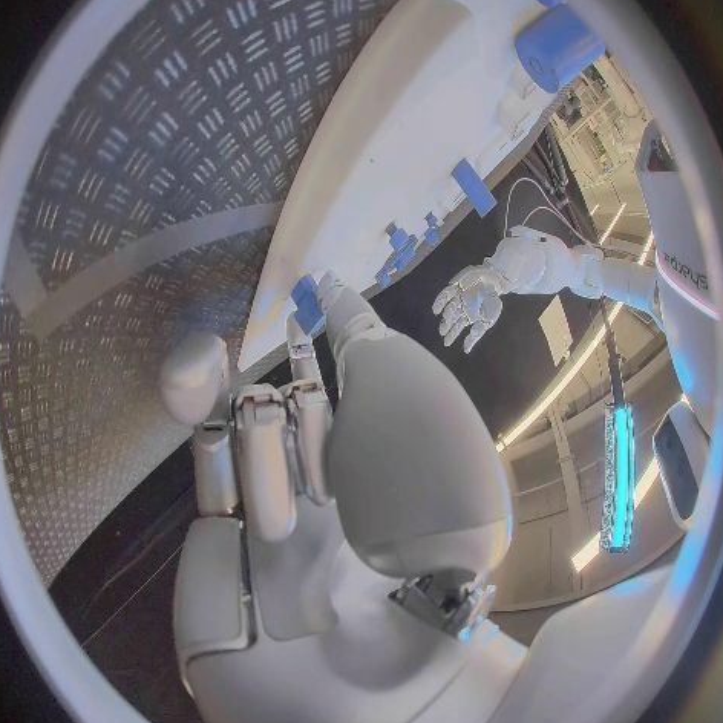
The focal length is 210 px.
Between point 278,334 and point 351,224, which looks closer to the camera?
point 351,224

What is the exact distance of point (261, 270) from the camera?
3.86 inches

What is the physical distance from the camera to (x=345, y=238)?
0.345 feet

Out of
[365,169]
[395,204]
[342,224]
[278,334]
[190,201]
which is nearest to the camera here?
[190,201]

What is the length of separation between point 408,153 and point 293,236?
0.059 metres

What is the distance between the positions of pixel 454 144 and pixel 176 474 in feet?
2.670

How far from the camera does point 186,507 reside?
1.455ft

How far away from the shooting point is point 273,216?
76 millimetres

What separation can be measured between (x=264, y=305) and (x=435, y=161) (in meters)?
0.124

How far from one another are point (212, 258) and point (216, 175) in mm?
30

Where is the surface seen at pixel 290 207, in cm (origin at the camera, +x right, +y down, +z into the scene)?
(-2.9, -5.2, 7.5)

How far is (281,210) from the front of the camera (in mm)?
77

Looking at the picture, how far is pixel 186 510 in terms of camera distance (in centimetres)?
43.9

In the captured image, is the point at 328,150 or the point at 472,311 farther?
the point at 472,311

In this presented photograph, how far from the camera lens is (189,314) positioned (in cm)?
7.4

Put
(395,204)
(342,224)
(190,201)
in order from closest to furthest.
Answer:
1. (190,201)
2. (342,224)
3. (395,204)

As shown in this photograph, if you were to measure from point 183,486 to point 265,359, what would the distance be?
605 millimetres

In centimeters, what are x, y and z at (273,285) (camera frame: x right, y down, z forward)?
(-4.9, -3.4, 10.5)

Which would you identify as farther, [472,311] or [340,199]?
[472,311]

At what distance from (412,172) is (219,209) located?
9.2 cm

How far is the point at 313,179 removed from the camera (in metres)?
0.066

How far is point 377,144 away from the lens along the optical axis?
5.7 centimetres

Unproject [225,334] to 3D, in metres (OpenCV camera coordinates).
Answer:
(-0.085, -0.014, 0.112)
